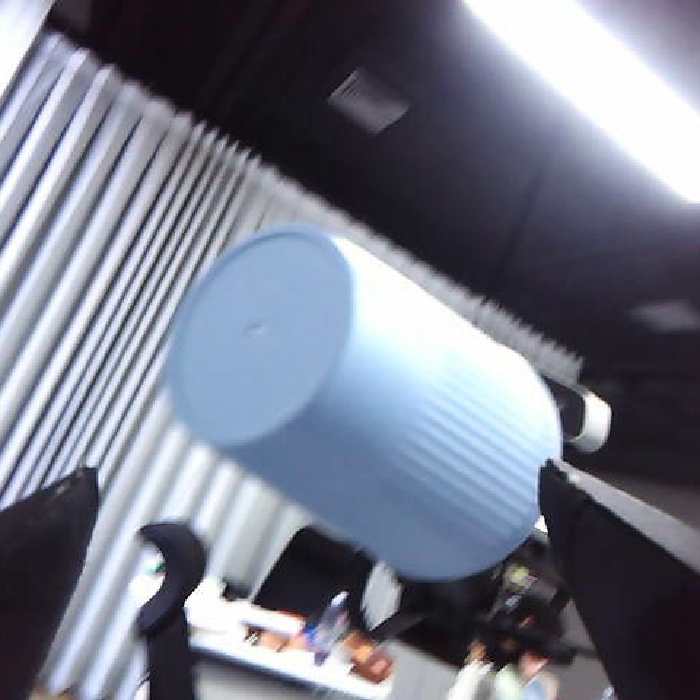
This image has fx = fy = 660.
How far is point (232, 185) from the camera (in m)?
3.070
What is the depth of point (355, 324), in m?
0.142
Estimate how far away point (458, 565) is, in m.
0.151
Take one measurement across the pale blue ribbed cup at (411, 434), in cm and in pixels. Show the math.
Actual span ≈ 10.3 cm
Edges: (194, 286), (536, 520)
Apparent span = sqrt((536 - 194)^2 + (520 - 286)^2) = 414 px
